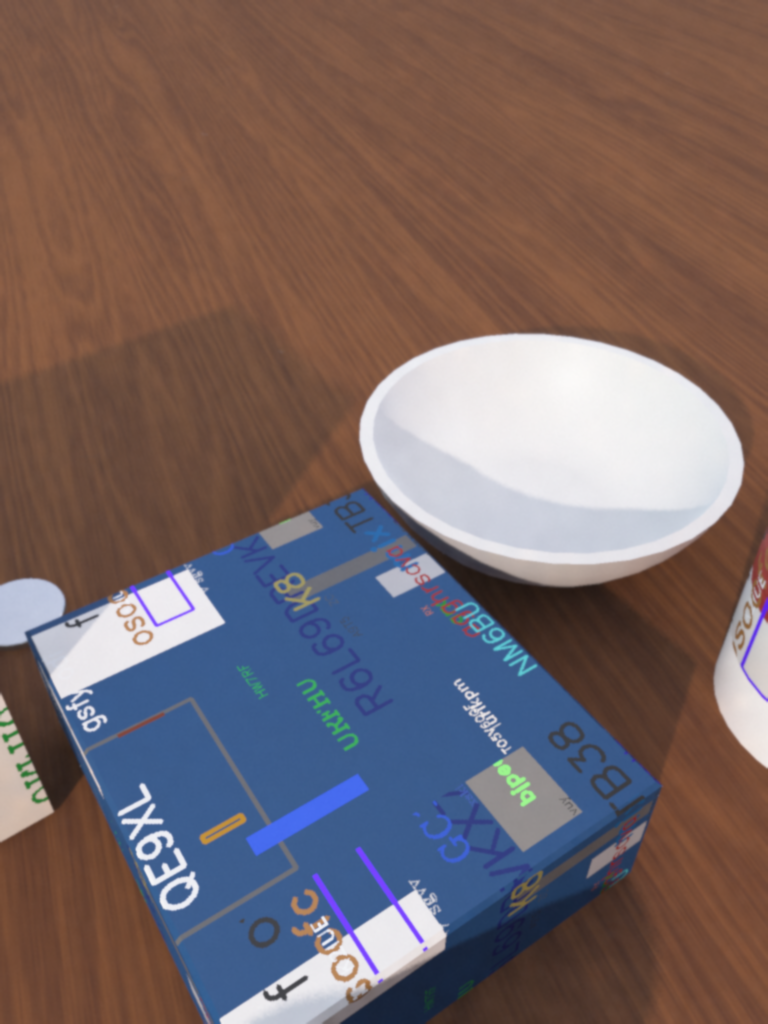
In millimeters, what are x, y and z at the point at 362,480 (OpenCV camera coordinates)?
(-6, -8, 241)

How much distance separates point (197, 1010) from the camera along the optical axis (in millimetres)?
144

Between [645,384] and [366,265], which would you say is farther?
[366,265]

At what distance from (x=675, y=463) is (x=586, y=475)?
23 mm

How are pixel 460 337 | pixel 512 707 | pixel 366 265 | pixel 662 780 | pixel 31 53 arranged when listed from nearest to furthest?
pixel 512 707
pixel 662 780
pixel 460 337
pixel 366 265
pixel 31 53

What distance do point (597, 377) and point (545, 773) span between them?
0.425 ft

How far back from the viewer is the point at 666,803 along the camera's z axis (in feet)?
0.560

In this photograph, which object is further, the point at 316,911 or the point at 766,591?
the point at 766,591

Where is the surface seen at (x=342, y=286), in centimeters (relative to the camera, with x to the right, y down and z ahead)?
(-1.5, -7.9, 32.1)

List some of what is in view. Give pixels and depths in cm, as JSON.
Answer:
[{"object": "bowl", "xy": [550, 457], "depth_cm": 24.2}]

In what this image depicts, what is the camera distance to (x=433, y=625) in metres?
0.165

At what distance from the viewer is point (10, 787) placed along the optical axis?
158mm

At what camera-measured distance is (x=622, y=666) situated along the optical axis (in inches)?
7.67

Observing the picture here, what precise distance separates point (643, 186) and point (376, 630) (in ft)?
0.970

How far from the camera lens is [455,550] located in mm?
190

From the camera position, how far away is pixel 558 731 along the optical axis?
14.8cm

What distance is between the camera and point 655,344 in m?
0.292

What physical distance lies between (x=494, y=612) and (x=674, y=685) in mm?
41
